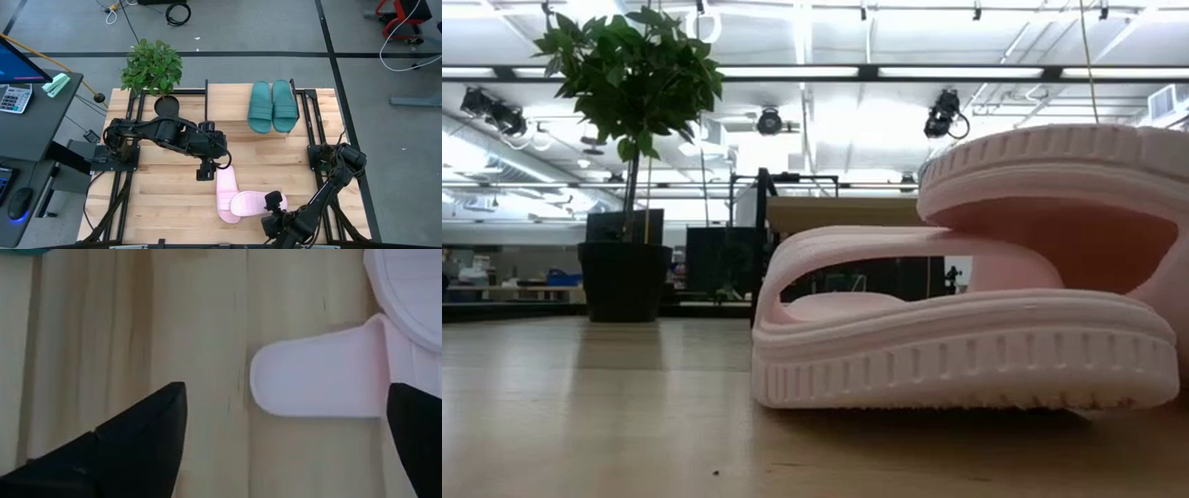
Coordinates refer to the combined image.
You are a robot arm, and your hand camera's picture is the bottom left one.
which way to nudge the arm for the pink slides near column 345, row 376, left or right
right

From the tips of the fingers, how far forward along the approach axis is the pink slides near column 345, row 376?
249 millimeters

